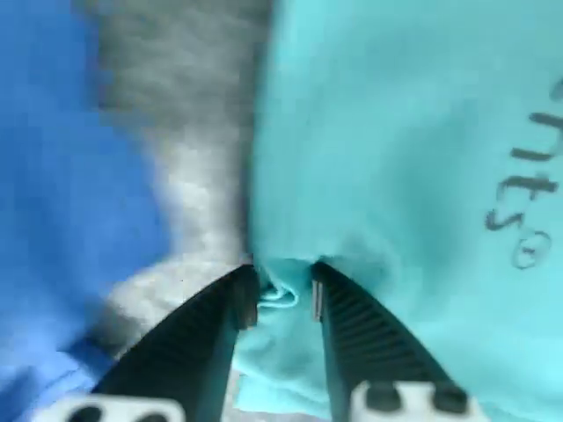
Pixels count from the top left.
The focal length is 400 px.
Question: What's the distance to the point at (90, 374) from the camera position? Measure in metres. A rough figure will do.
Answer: 0.14m

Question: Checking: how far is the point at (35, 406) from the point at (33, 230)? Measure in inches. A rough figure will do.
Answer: 4in

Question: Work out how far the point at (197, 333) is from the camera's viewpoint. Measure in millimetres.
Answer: 98mm

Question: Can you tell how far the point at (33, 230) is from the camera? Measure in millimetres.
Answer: 108mm

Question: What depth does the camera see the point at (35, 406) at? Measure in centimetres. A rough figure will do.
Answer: 16cm

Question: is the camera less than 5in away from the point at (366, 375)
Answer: yes

